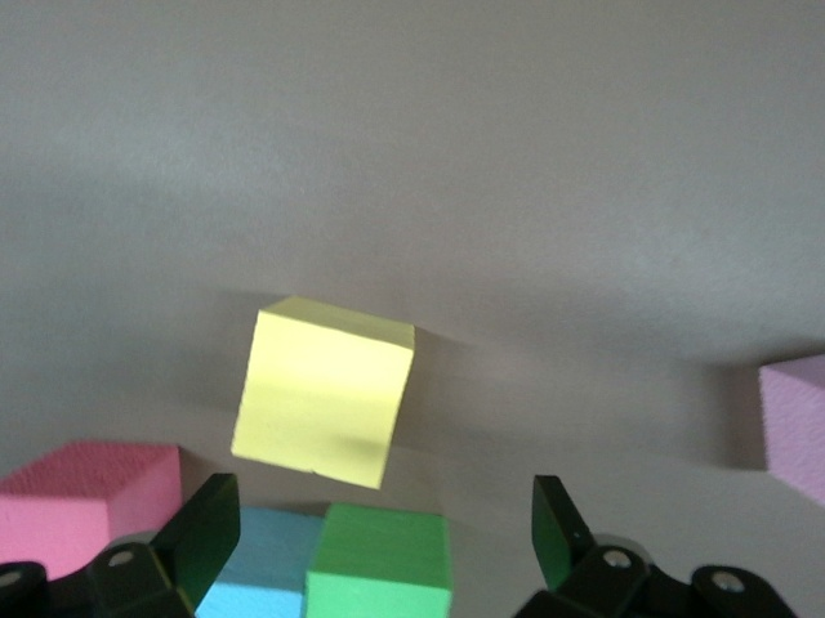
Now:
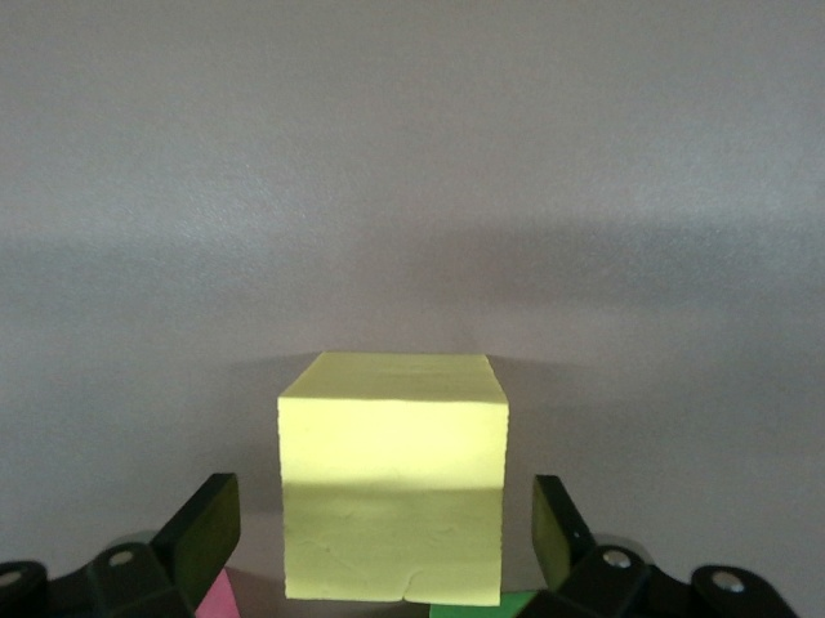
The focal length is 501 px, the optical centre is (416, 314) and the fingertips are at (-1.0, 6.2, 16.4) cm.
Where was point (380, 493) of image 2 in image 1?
[314, 394]
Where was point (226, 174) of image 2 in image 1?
[252, 145]
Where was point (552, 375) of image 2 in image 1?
[460, 351]
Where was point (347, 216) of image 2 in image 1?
[335, 199]
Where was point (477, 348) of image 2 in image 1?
[409, 319]
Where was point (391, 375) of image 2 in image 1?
[340, 319]
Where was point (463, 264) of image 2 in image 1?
[412, 255]
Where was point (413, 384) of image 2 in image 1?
[354, 326]
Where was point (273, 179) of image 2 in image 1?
[287, 158]
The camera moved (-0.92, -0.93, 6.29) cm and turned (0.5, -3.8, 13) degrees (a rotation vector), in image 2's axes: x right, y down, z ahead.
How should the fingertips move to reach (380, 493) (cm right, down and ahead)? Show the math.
Same point in image 1: (314, 394)
Lens distortion: small
Without the rotation = (314, 394) rotated by (-0.5, 3.8, -13) degrees = (369, 415)
Shift in y = 415 - 493 = -78 px
Pixels from centre = 415 - 314 = 101 px
Depth = (focal length * move down - pixels from centre * move ahead) / shift = (501 * (-0.93) - 101 * 6.29) / (-78) = (-465.93 - 635.29) / (-78) = -1101.22 / (-78) = 14.1 cm
Right of the camera = (x - centre x) * depth / focal length = (380 - 416) * 14.1 / 501 = -1.0 cm
Down from the camera = (y - centre y) * depth / focal length = (493 - 314) * 14.1 / 501 = 5.0 cm
From the fingertips = (right, down, depth) - fingertips = (-1.0, 5.0, 14.1) - (-1.0, 6.2, 16.4) = (0.0, -1.2, -2.3) cm
Between the fingers? maybe
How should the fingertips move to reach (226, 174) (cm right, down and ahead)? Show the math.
Same point in image 1: (252, 145)
Lens distortion: small
Without the rotation = (252, 145) rotated by (-0.5, 3.8, -13) degrees = (256, 190)
Shift in x = 256 - 226 = 30 px
Pixels from centre = 256 - 416 = -160 px
Depth = (focal length * move right - pixels from centre * move ahead) / shift = (501 * (-0.92) - (-160) * 6.29) / 30 = (-460.92 - (-1006.4)) / 30 = 545.48 / 30 = 18.2 cm
Right of the camera = (x - centre x) * depth / focal length = (226 - 416) * 18.2 / 501 = -6.9 cm
Down from the camera = (y - centre y) * depth / focal length = (174 - 314) * 18.2 / 501 = -5.1 cm
From the fingertips = (right, down, depth) - fingertips = (-6.9, -5.1, 18.2) - (-1.0, 6.2, 16.4) = (-5.9, -11.3, 1.8) cm
Between the fingers? no
